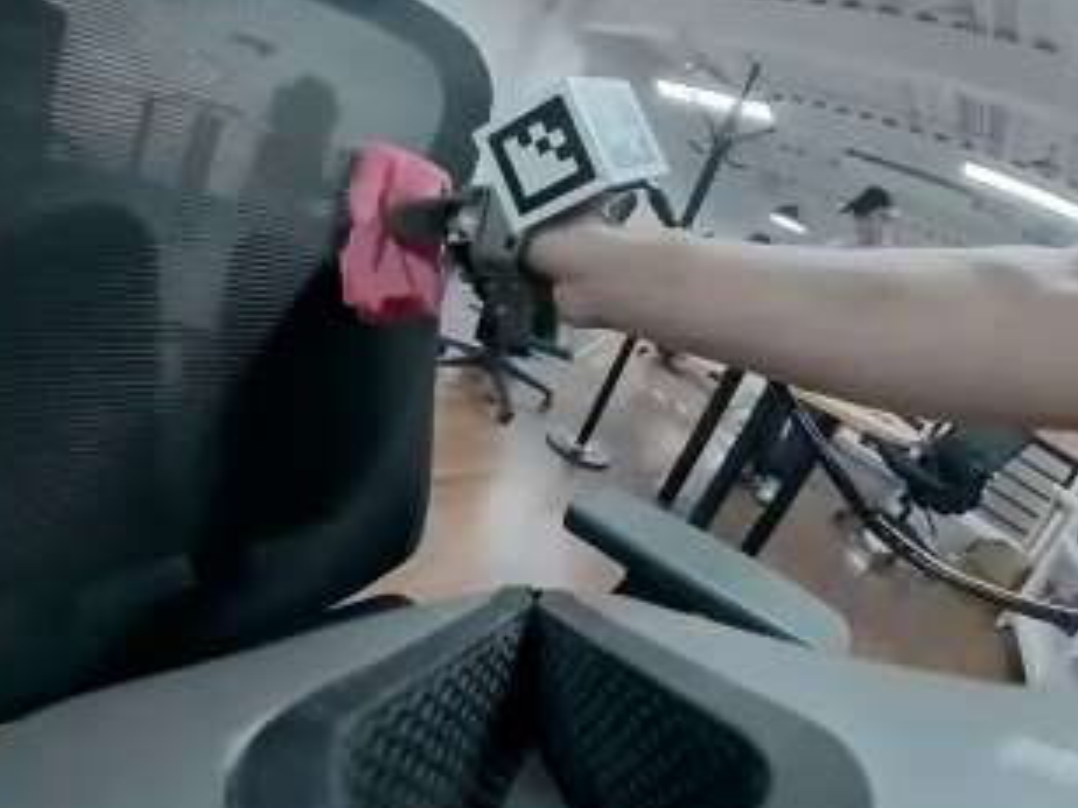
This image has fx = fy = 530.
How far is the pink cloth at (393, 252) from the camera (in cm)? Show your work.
True size ≈ 12.6 cm
Edges: (388, 324), (400, 153)
Apparent size = √((400 − 388)² + (324 − 153)²) = 171 px
Distance = focal length × true size / apparent size = 530 × 12.6 / 171 = 39.1 cm
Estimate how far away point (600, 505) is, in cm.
40.7
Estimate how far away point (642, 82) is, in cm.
429.4
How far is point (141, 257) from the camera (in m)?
0.250
